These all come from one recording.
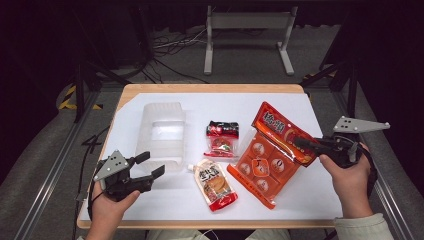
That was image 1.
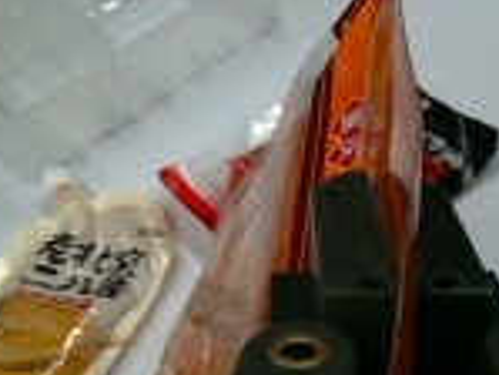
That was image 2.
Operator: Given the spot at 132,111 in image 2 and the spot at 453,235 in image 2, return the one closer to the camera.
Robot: The spot at 453,235 in image 2
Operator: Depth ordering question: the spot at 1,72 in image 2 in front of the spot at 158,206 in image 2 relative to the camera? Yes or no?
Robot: No
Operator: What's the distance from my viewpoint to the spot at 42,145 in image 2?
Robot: About 42.2 cm
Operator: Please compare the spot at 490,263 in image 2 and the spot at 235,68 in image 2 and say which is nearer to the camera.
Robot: The spot at 490,263 in image 2
